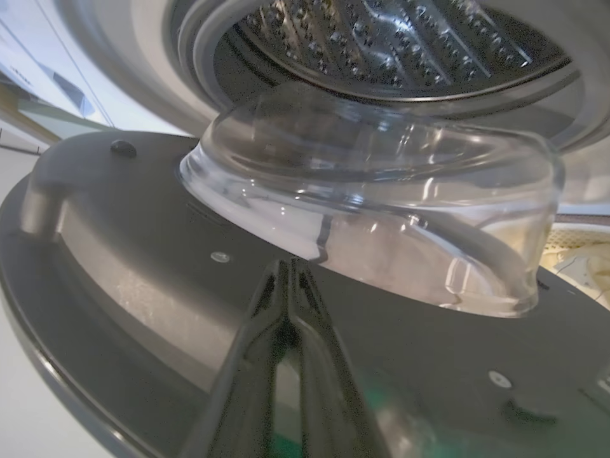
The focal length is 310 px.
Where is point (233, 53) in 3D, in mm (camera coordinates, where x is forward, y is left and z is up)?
(260, 61, 149)

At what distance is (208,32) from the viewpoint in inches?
7.58

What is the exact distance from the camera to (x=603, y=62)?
0.13 m

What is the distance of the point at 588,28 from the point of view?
112mm

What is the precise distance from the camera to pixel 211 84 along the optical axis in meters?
0.26

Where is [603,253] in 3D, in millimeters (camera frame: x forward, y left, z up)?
(378, -360, -29)

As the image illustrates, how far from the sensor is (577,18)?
10.8cm

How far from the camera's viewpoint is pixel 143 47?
0.739 ft

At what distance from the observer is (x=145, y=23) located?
19.7 cm

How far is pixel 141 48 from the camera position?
22.8 cm

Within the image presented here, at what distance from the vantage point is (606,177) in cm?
23.9
